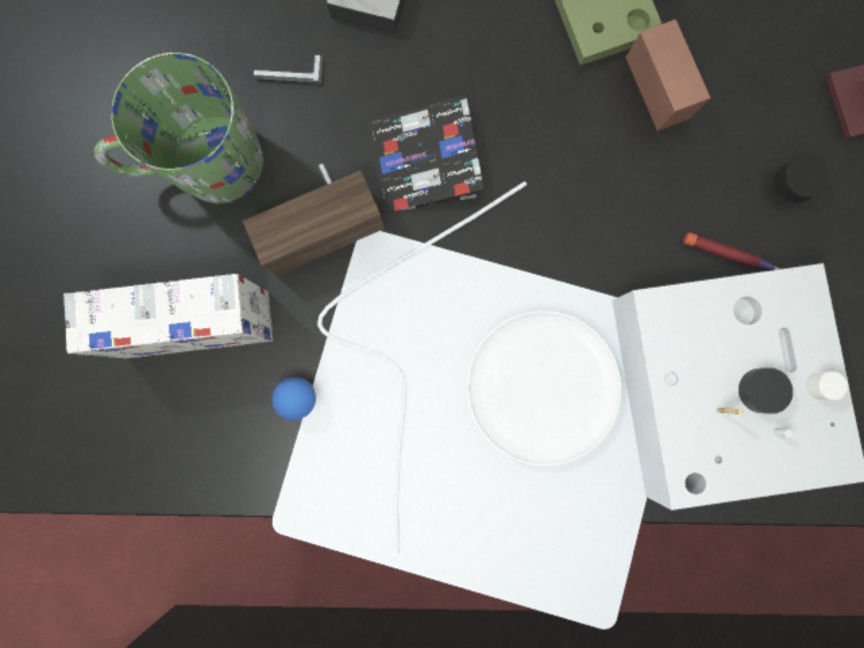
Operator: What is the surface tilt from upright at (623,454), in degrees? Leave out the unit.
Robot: 90
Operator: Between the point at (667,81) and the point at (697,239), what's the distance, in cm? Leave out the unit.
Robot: 15.0
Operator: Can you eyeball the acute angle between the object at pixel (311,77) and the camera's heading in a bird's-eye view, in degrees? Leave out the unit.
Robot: 86
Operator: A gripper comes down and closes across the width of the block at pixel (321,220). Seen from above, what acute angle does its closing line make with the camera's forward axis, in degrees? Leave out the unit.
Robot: 24
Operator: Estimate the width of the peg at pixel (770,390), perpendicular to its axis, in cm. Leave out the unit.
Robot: 3.8
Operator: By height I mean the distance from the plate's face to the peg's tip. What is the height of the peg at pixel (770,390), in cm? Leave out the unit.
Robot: 1.5
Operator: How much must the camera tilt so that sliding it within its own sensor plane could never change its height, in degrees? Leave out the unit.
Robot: 6
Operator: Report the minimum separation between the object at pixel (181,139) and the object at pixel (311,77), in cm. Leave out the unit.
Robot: 4.6
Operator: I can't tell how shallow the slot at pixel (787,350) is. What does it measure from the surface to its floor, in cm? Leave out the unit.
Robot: 0.9
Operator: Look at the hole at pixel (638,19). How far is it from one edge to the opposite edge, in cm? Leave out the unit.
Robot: 2.3
